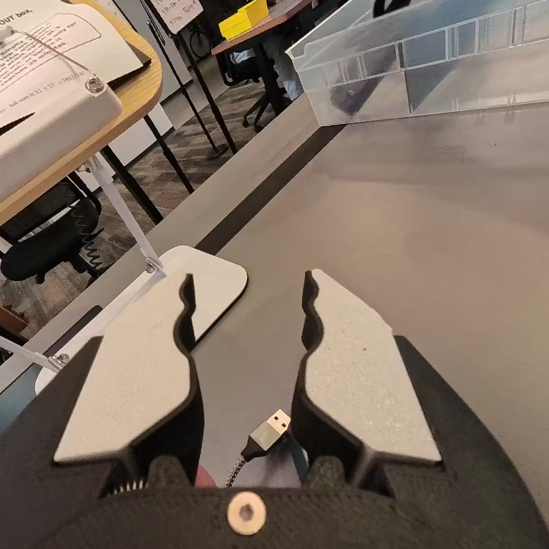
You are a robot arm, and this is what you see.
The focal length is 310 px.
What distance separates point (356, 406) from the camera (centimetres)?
about 7.0 centimetres
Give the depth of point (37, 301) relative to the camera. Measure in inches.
about 92.7 inches
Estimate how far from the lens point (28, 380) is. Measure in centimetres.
about 31.8 centimetres
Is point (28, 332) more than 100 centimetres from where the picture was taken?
yes
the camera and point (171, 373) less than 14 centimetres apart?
yes
